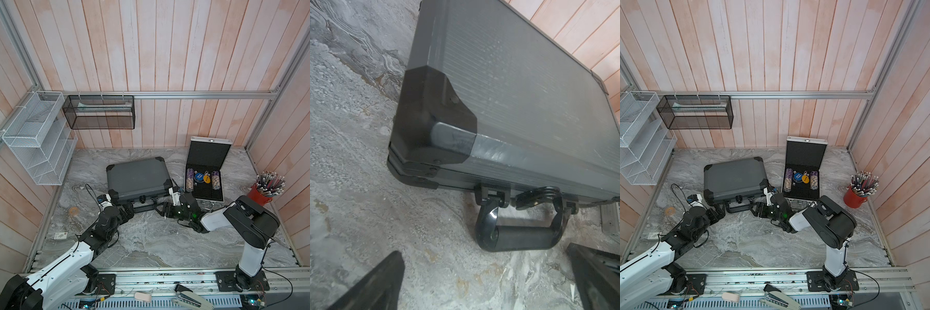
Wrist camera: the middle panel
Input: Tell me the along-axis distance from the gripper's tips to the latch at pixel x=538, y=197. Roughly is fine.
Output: 0.08 m
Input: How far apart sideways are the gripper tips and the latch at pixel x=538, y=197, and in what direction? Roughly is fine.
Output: right: 0.05 m
